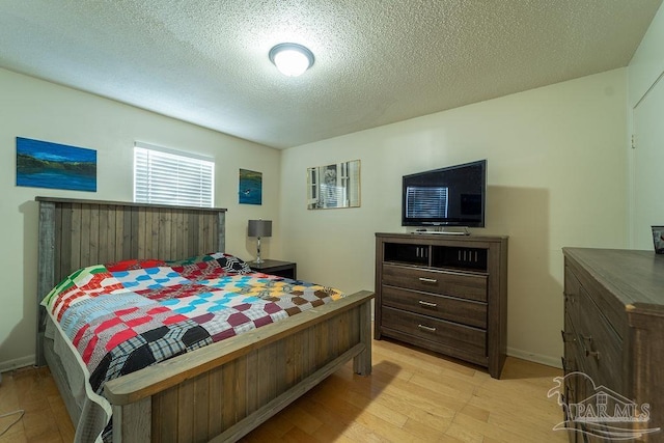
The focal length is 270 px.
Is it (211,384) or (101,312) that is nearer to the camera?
(211,384)

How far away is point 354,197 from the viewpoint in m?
3.46

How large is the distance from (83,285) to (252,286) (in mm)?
1247

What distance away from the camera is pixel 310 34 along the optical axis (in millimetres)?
1692

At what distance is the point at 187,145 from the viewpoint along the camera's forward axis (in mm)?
3242

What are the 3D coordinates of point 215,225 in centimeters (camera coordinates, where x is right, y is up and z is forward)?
(-150, -5, 343)

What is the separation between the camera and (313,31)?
1666 millimetres

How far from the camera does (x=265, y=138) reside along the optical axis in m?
3.78

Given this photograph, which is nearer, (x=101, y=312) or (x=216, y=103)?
(x=101, y=312)

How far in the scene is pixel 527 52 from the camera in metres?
1.85

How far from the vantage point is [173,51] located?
1886mm

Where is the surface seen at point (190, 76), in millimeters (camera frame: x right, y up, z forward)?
(-1172, 1202, 2205)

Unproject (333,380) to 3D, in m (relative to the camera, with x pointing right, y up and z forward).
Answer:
(0.01, -1.22, 2.05)

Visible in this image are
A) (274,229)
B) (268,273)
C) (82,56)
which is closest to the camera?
(82,56)

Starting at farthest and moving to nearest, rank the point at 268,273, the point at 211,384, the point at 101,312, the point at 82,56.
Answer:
the point at 268,273 > the point at 82,56 > the point at 101,312 > the point at 211,384

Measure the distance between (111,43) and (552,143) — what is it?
3.46 m

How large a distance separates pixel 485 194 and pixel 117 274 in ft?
10.5

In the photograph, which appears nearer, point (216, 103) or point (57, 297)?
point (57, 297)

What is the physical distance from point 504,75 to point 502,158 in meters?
0.72

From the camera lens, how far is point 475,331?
2.18m

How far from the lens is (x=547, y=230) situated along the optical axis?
90.4 inches

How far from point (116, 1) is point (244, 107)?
4.35 feet

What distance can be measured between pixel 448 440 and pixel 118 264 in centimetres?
290
